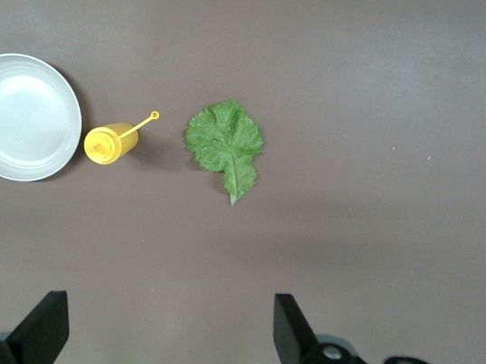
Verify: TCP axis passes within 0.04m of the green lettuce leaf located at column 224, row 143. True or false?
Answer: False.
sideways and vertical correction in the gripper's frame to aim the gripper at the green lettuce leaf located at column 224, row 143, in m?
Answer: Shift 0.059m right and 0.061m up.
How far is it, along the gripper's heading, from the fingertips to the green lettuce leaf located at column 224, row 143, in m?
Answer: 0.417m in the pointing direction.
